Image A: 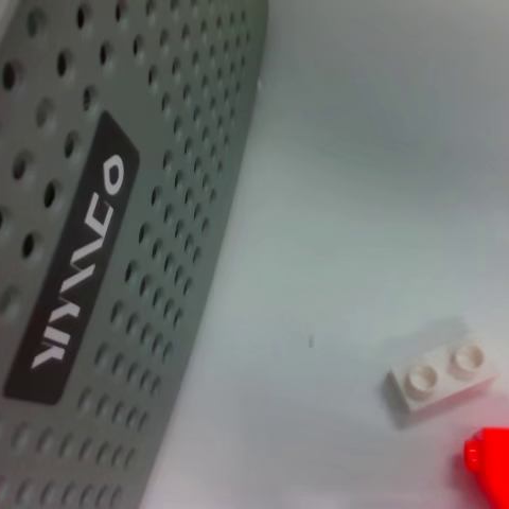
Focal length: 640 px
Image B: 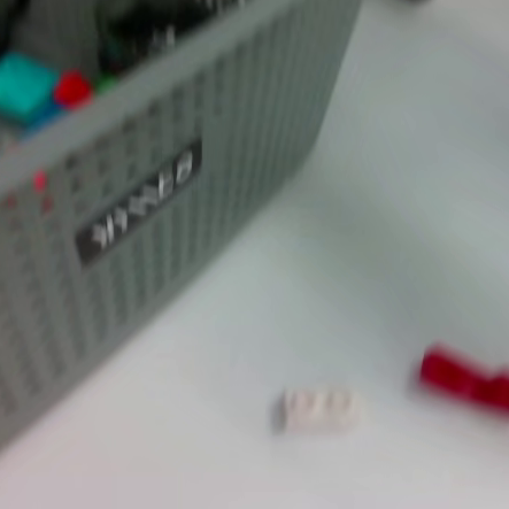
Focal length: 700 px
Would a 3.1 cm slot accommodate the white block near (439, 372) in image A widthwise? Yes
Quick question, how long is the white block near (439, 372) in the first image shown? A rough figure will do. It's 3 cm long.
